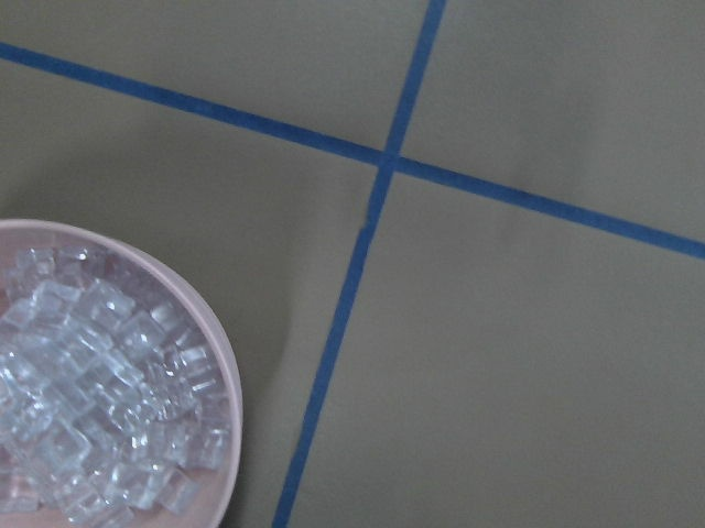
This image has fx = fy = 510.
<question>Which one's nearer, the point at (218, 468) or the point at (410, 260)?</question>
<answer>the point at (218, 468)</answer>
<question>From where the camera sits, does the point at (205, 352) lie nearer than the point at (514, 509)?</question>
<answer>yep</answer>
<question>If I'm looking through this camera, how far away is the point at (477, 58)?</question>
<answer>31.4 centimetres</answer>
<question>I want to know how far the point at (583, 498) is from the camera.</question>
<answer>33.9 centimetres</answer>
<question>What's the camera's distance to the point at (174, 353)?</question>
<answer>27.8 centimetres</answer>
